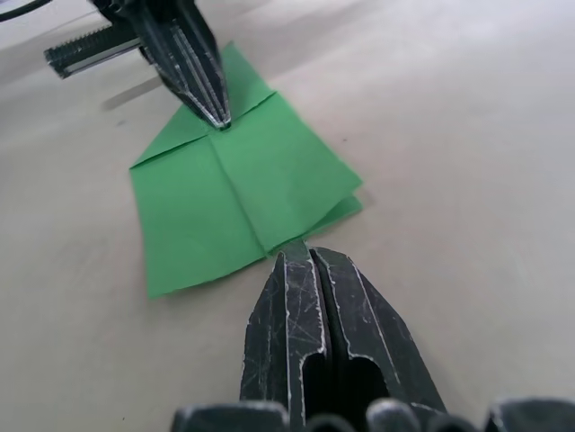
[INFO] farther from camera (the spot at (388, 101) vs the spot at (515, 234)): the spot at (388, 101)
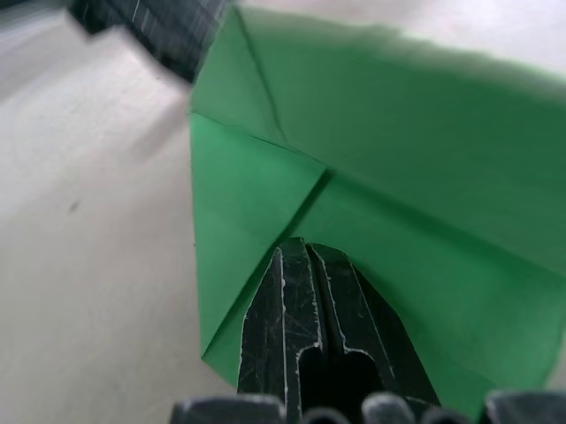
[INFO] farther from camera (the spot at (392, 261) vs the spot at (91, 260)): the spot at (91, 260)
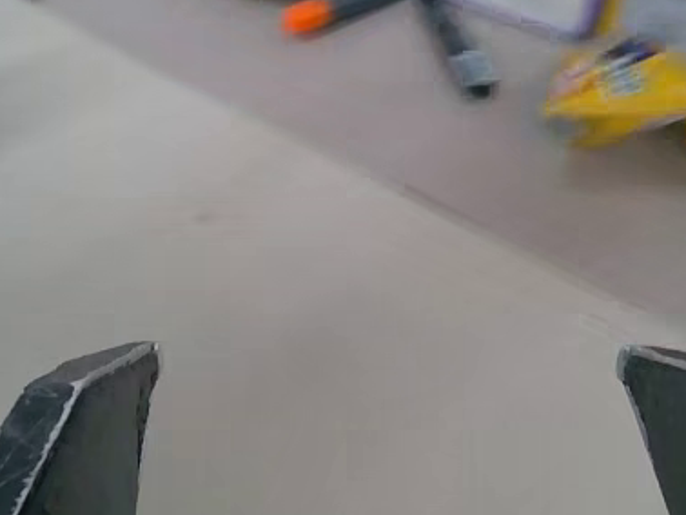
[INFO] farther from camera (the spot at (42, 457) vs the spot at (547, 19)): the spot at (547, 19)
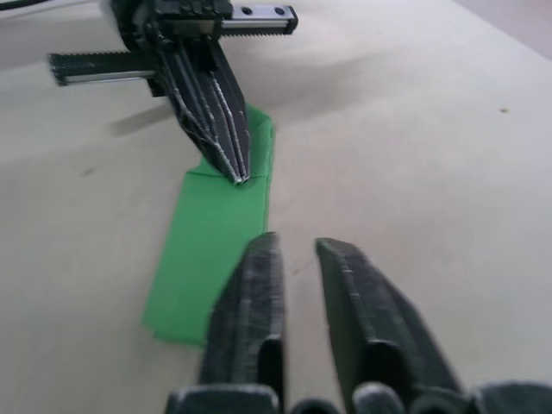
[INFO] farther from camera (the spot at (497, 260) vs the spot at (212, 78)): the spot at (212, 78)
